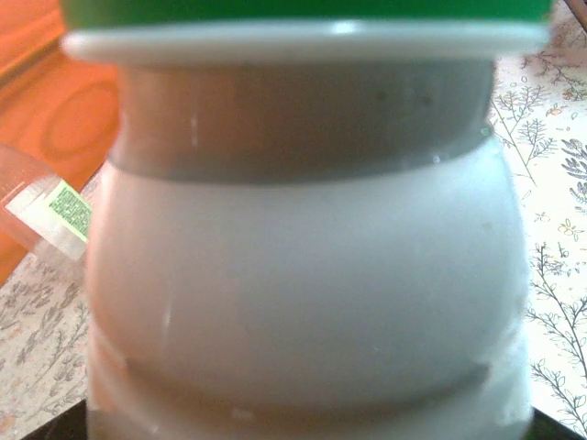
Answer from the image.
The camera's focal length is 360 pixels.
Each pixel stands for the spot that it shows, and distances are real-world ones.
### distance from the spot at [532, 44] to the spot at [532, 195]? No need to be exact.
Around 23 cm.

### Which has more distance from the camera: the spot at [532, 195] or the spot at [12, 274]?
The spot at [12, 274].

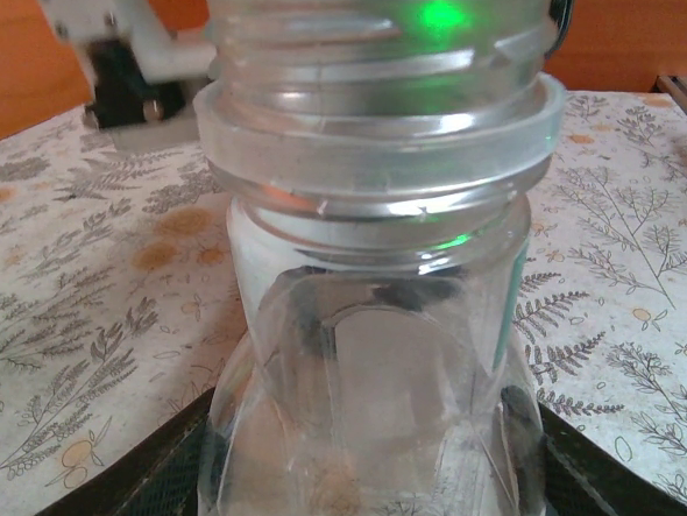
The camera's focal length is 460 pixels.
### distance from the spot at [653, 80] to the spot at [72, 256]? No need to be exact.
Around 64 cm.

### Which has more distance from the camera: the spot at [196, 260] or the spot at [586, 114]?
The spot at [586, 114].

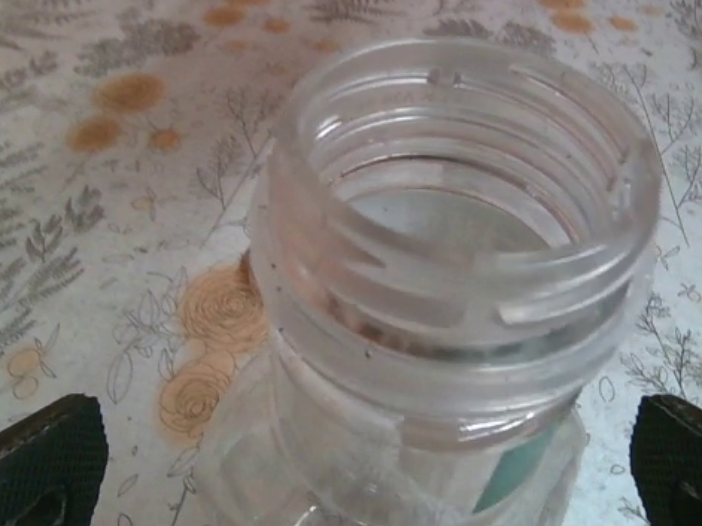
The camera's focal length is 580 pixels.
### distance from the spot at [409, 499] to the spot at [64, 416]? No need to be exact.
Around 11 cm.

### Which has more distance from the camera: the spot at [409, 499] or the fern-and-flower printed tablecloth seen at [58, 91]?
The fern-and-flower printed tablecloth seen at [58, 91].

